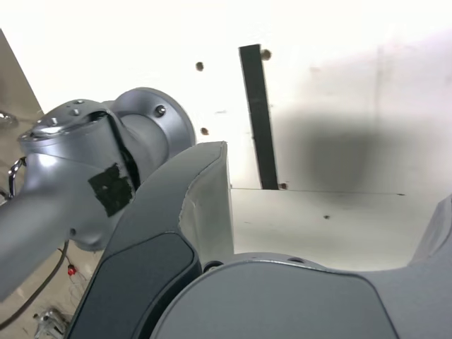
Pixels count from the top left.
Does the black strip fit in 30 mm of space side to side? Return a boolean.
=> true
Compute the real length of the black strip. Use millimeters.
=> 148
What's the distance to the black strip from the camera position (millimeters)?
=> 269
